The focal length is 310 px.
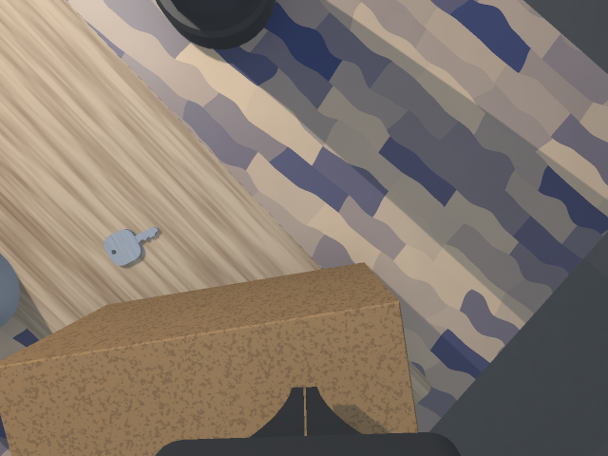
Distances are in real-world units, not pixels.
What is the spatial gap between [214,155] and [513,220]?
0.247 meters

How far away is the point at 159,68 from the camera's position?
243 mm

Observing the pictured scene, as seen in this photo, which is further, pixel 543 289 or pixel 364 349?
pixel 543 289

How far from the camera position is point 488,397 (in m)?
1.154

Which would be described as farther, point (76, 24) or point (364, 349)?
point (76, 24)

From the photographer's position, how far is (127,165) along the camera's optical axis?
0.250m

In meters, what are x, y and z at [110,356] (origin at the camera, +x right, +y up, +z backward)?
(-0.100, -0.066, -0.160)

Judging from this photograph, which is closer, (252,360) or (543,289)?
(252,360)

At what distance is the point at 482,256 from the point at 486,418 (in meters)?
1.258

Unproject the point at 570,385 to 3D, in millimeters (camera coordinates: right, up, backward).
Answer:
(982, -579, -1147)

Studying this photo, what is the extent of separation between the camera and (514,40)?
0.239 m

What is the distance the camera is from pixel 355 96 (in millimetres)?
244

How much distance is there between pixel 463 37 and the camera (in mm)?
239

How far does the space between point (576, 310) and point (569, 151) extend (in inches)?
47.96

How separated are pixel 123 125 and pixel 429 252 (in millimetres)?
266

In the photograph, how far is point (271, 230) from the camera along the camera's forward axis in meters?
0.254

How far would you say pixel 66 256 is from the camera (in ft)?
0.843
